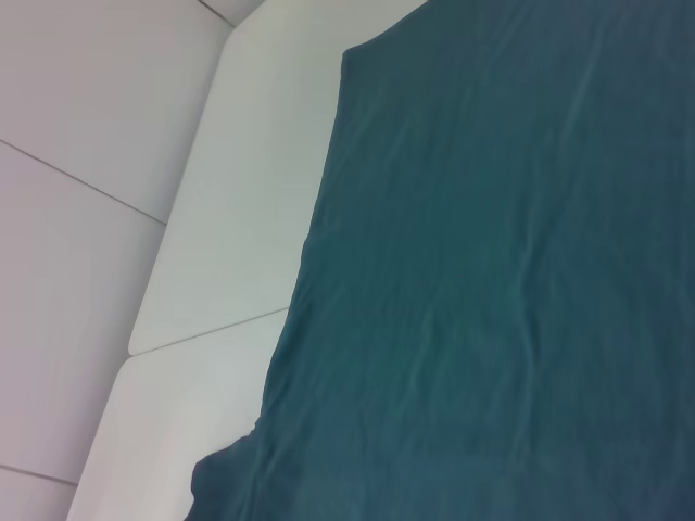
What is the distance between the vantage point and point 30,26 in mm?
883

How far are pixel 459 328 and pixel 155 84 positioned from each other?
0.736m

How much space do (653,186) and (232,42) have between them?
0.849m

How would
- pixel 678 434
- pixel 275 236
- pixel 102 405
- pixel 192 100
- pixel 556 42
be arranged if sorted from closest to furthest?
1. pixel 678 434
2. pixel 556 42
3. pixel 275 236
4. pixel 102 405
5. pixel 192 100

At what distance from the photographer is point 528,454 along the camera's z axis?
362mm

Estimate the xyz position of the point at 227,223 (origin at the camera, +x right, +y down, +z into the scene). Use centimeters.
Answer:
(-15.3, -4.8, 79.7)

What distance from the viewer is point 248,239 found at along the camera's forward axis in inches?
28.89

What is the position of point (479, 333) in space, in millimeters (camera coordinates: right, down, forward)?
(81, 46, 424)

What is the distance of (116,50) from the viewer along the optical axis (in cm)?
96.0

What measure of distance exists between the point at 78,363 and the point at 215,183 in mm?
292

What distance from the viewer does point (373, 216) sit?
22.47 inches

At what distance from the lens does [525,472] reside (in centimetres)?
35.9

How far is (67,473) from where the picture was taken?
83.6 centimetres

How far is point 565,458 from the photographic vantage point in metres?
0.345

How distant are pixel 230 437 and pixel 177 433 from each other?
10.2 centimetres

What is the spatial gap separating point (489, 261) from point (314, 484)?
0.655ft

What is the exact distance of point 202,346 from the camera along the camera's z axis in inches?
27.81

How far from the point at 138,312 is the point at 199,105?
13.53 inches

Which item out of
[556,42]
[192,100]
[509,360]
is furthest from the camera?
[192,100]

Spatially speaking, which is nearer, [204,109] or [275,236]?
[275,236]

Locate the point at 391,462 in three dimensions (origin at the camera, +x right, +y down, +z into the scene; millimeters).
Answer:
(24, 131, 433)

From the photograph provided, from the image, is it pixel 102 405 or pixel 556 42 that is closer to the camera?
pixel 556 42

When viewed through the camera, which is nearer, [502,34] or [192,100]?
[502,34]
